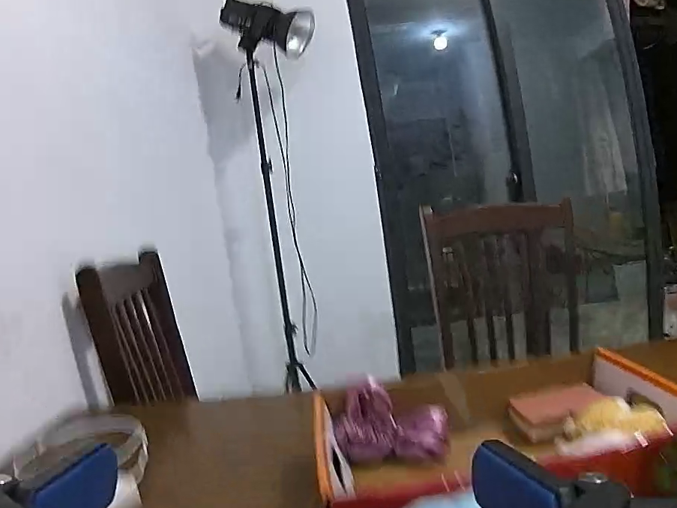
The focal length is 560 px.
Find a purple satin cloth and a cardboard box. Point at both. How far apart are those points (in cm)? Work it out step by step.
Purple satin cloth: at (371, 431), depth ≈ 54.2 cm
Cardboard box: at (363, 500), depth ≈ 36.3 cm
Offset in the image plane ≈ 3.0 cm
Depth offset = 54.2 - 36.3 = 17.9 cm
Distance = √(offset in the image plane² + depth offset²) = √(3.0² + 17.9²) = 18.1 cm
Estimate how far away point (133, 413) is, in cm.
83.5
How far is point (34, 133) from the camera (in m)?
0.868
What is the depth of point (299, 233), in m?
2.094
